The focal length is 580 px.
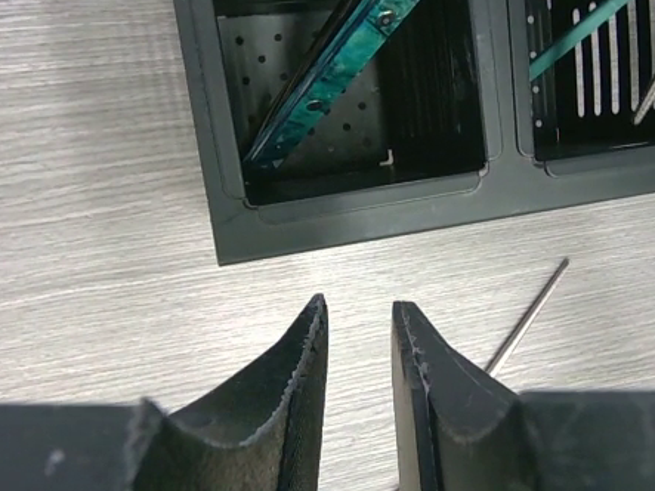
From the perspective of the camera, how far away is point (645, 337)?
352mm

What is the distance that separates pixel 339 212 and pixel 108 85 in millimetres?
162

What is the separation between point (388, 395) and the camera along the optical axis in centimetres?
32.7

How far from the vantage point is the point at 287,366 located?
10.0 centimetres

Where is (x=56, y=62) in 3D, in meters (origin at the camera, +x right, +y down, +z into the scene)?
(-0.122, -0.083, 0.272)

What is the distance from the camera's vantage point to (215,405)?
3.25 inches

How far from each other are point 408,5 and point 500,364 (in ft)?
0.745

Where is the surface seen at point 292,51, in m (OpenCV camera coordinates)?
(-0.016, -0.089, 0.266)

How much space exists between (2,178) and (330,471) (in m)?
0.224

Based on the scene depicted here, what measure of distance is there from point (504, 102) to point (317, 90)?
0.067 meters

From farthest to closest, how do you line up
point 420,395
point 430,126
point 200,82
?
point 430,126 → point 200,82 → point 420,395

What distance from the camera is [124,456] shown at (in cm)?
3.3

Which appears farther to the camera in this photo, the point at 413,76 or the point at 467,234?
the point at 467,234

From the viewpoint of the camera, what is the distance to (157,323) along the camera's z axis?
0.980ft

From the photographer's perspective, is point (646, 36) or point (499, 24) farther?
point (646, 36)

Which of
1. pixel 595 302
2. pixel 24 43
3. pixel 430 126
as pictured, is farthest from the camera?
pixel 595 302

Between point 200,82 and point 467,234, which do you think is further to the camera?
point 467,234

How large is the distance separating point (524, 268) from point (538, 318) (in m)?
0.033

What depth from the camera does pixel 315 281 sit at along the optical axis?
0.309 meters

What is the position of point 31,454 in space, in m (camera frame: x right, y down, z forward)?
(-0.016, 0.012, 0.033)

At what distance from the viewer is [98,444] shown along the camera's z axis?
3.4 centimetres

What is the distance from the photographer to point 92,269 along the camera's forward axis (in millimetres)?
289

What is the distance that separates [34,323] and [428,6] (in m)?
0.230
